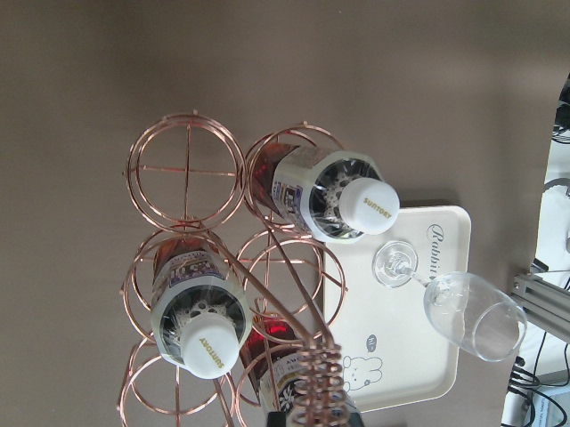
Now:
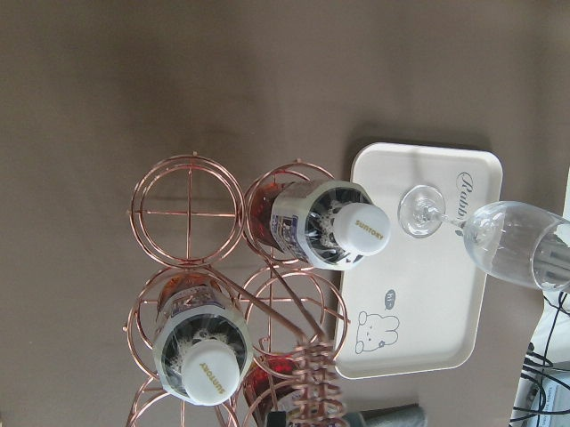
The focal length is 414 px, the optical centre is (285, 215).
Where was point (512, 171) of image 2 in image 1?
[481, 218]
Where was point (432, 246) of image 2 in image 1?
[408, 293]
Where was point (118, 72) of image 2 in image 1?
[107, 181]
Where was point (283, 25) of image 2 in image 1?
[250, 119]
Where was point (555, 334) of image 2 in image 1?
[545, 347]
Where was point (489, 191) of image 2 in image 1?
[459, 239]
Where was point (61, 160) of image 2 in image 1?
[66, 260]
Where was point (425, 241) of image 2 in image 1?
[400, 291]
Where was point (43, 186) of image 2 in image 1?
[53, 283]
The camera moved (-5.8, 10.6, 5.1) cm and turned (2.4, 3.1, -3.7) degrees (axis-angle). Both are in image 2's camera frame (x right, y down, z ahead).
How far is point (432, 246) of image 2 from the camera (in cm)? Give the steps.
Match in image 1: (408, 293)
Lens distortion: small
With the camera's turn undone = (408, 293) rotated by (-2.4, -3.1, 3.7) degrees = (379, 317)
Parallax in y = 317 − 246 = 71 px
Pixels from centre = 317 − 215 = 102 px
Depth = (focal length × move down − pixels from centre × move ahead) / parallax = (414 × 10.6 − 102 × 5.1) / 71 = (4388.4 − 520.2) / 71 = 3868.2 / 71 = 54.5 cm
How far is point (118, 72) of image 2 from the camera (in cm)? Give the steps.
Match in image 1: (107, 181)
Lens distortion: small
With the camera's turn undone = (107, 181) rotated by (-2.4, -3.1, 3.7) degrees = (83, 185)
Parallax in y = 185 − 72 = 113 px
Pixels from centre = 185 − 215 = -30 px
Depth = (focal length × move down − pixels from centre × move ahead) / parallax = (414 × 10.6 − (-30) × 5.1) / 113 = (4388.4 − (-153)) / 113 = 4541.4 / 113 = 40.2 cm
